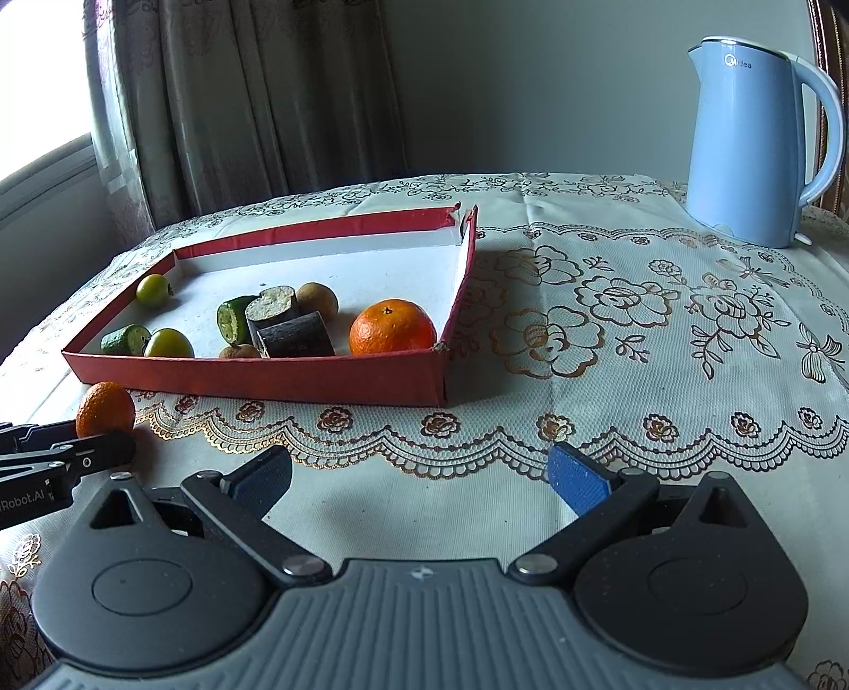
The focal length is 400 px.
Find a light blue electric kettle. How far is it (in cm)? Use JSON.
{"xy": [741, 197], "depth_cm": 29.3}
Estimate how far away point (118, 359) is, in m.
0.205
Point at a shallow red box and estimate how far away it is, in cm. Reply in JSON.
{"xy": [346, 250], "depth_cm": 34.0}
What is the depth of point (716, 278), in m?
0.252
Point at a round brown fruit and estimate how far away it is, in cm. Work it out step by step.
Pixel: (313, 295)
Edge pixels: (296, 292), (338, 309)
Apparent size = √((338 − 296)² + (309 − 292)²) = 45 px
Actual size ≈ 2.9 cm
Depth = focal length × actual size / apparent size = 400 × 2.9 / 45 = 25.8 cm
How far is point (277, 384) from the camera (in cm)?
19.2
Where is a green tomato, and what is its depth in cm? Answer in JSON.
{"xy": [166, 341], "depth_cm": 21.5}
